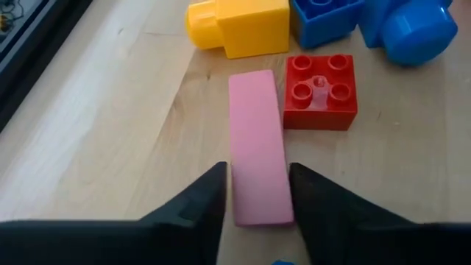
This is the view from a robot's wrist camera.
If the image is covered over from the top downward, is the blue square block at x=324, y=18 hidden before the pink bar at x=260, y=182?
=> yes
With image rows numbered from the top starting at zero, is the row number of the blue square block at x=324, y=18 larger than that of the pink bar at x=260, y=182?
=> no
